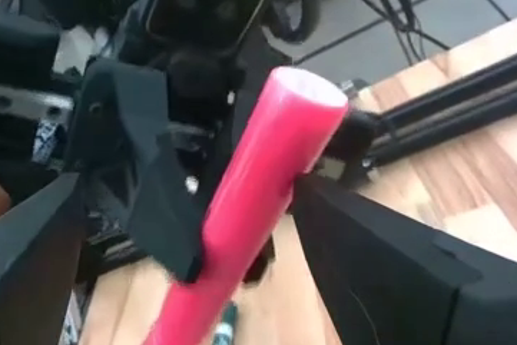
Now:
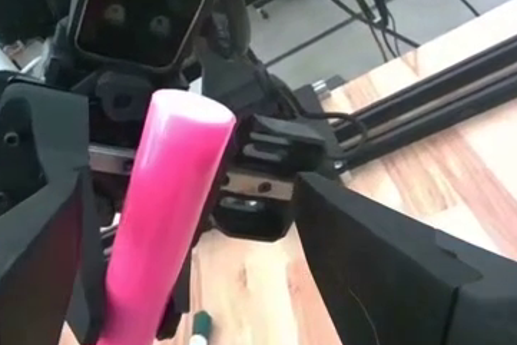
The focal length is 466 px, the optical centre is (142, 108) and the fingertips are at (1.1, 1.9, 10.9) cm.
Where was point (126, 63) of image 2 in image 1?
[193, 45]
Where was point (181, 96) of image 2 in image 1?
[296, 73]
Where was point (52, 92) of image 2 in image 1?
[134, 67]
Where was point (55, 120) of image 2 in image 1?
[139, 92]
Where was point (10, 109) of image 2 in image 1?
[96, 83]
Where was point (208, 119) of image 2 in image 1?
[321, 97]
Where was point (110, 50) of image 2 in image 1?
[177, 33]
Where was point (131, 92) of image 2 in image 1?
[202, 70]
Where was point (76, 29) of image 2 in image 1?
[149, 13]
